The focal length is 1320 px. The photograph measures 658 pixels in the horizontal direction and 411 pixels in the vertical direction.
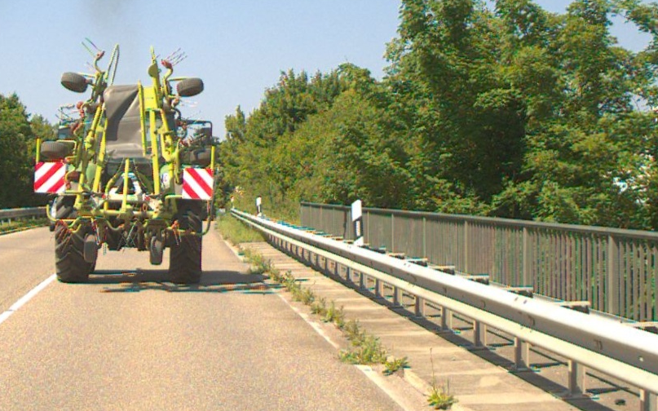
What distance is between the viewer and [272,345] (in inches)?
506

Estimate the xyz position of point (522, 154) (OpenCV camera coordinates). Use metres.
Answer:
(3.82, -0.98, 26.96)

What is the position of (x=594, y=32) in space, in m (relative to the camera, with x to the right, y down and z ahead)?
(4.69, -2.95, 24.14)

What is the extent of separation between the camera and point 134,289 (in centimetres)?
1935

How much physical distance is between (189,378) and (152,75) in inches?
327

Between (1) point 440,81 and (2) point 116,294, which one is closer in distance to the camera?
(2) point 116,294

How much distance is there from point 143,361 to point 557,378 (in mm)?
3566

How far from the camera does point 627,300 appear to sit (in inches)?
438

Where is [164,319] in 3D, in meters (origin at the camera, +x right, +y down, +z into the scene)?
(-1.90, 1.26, 15.18)

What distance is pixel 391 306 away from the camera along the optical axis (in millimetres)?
15841

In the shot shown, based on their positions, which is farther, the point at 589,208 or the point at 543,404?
the point at 589,208

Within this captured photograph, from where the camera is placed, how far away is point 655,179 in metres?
22.7

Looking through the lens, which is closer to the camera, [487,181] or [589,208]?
[589,208]

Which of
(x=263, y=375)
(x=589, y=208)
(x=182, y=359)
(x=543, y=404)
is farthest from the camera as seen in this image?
(x=589, y=208)

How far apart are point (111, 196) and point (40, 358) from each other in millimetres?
6892

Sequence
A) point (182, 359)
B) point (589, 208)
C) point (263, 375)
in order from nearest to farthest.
point (263, 375) < point (182, 359) < point (589, 208)

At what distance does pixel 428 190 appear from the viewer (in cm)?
2605

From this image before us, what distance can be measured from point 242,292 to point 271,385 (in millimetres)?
8836

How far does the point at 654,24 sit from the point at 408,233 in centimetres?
600

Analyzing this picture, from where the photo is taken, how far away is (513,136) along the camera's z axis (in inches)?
1078

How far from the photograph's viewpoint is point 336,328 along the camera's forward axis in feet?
47.2

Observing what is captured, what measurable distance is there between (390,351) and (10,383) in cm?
345

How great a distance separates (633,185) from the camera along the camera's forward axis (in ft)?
77.3
